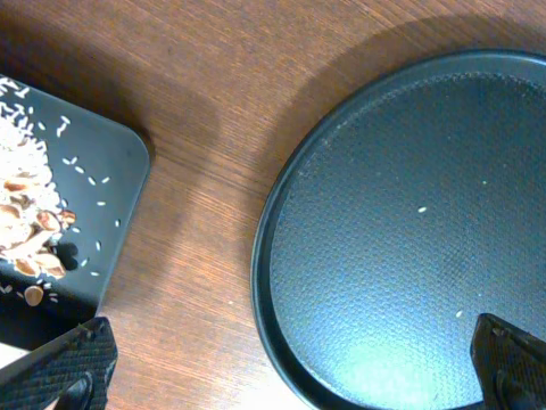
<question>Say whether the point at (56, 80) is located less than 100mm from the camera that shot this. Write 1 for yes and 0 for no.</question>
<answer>0</answer>
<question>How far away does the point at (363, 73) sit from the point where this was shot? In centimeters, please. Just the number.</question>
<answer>28.4</answer>
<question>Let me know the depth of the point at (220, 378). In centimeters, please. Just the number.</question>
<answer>34.8</answer>
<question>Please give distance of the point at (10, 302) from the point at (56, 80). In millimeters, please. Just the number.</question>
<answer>183</answer>
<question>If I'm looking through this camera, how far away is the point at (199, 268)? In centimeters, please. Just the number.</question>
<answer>32.0</answer>
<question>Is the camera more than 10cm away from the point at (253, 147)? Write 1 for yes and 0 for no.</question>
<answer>1</answer>
